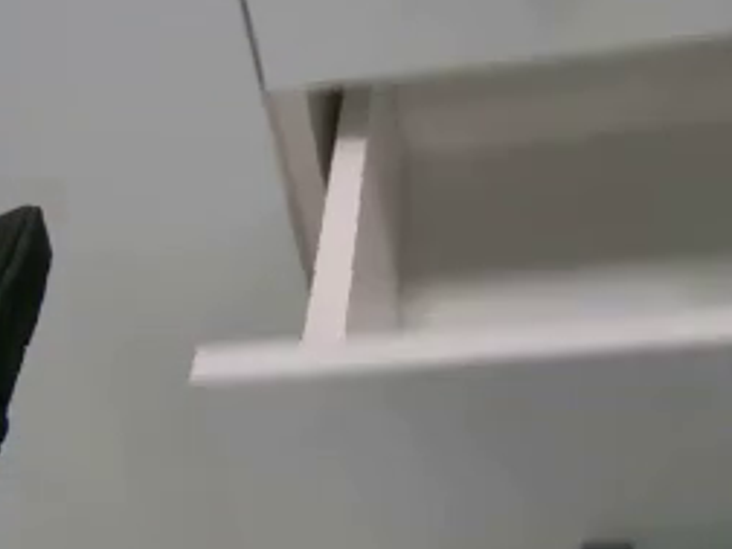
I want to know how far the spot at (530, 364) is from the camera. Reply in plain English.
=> Roughly 31.8 cm from the viewpoint.
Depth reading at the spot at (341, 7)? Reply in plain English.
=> Estimated at 48.1 cm.
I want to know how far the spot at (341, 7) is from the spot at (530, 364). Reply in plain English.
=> They're about 24.1 cm apart.
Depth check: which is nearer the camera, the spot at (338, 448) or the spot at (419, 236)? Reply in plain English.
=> The spot at (338, 448).
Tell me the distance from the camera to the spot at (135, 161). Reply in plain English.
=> That's 53.2 cm.
